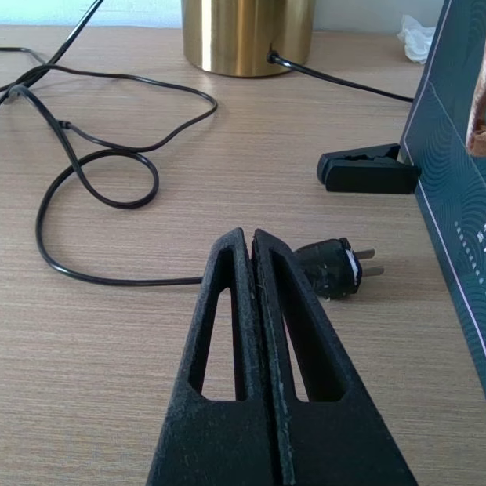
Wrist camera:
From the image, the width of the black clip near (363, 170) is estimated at 3 cm.
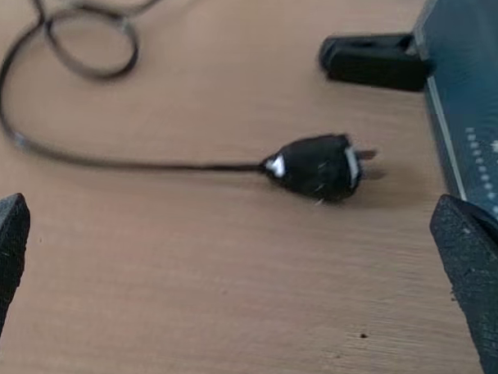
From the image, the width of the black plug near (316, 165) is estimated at 4 cm.
